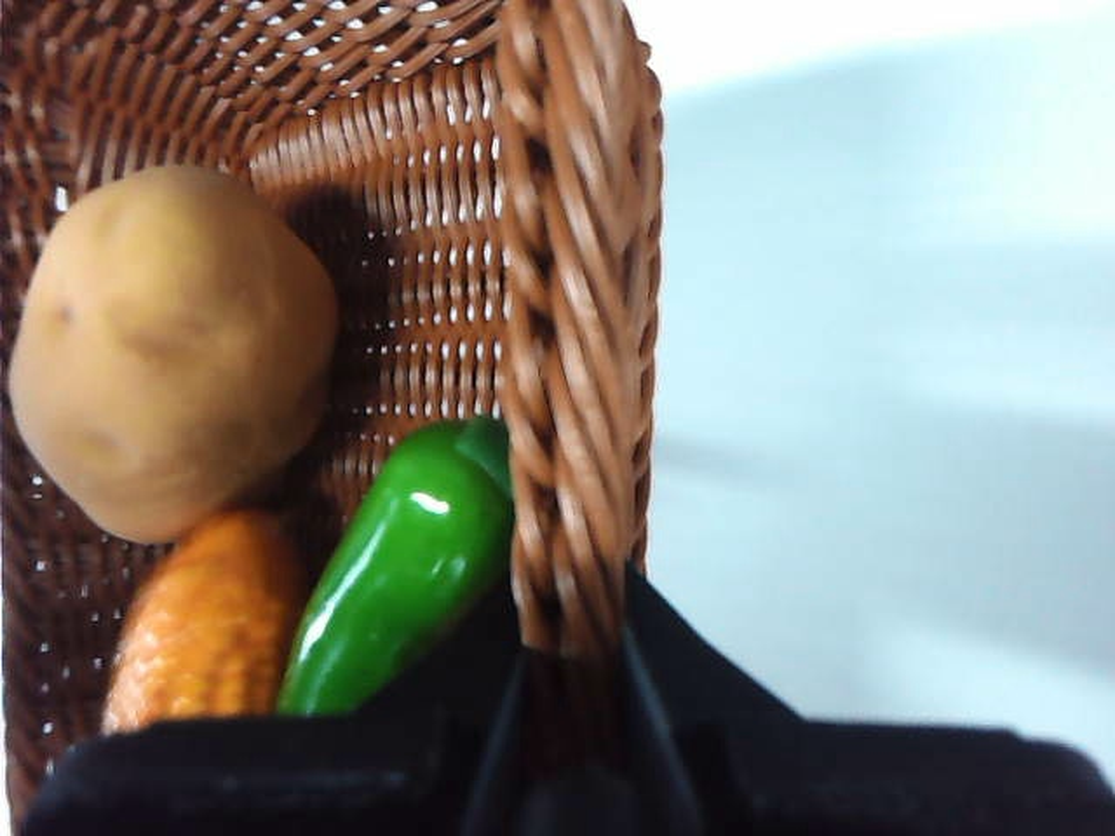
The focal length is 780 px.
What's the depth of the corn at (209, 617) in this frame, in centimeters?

That's 17.0 centimeters.

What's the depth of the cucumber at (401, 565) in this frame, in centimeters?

That's 13.3 centimeters.

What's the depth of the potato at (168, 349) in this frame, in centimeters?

That's 16.9 centimeters.

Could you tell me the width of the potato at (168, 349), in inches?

Maybe 3.0 inches.

